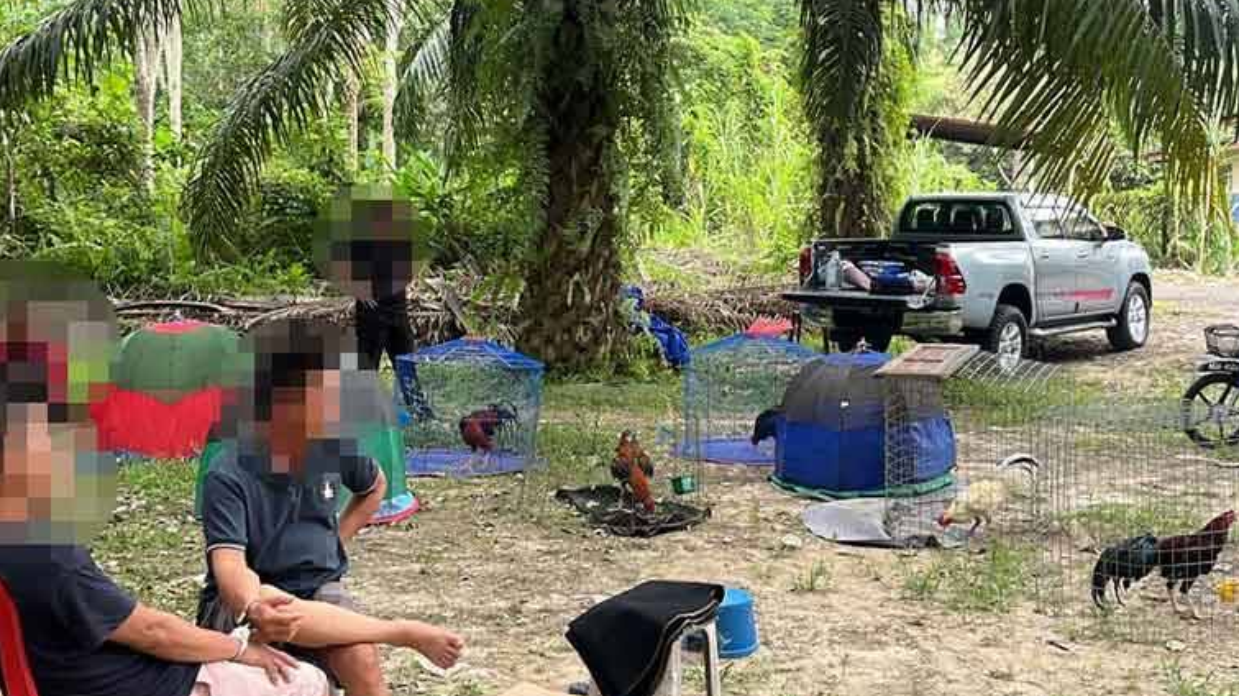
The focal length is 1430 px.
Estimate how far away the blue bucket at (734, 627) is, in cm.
493.8
